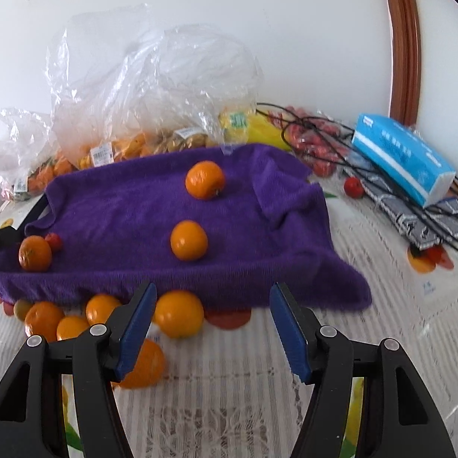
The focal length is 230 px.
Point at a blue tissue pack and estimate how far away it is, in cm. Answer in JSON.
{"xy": [386, 142], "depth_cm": 22.7}
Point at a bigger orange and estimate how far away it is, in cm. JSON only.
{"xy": [41, 320], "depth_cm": 13.2}
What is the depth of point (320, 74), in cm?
36.5
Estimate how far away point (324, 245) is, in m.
0.17
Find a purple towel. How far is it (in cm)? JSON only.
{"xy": [114, 216], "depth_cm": 25.9}
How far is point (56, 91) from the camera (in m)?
0.18
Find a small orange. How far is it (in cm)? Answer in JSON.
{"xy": [189, 241], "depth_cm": 18.4}
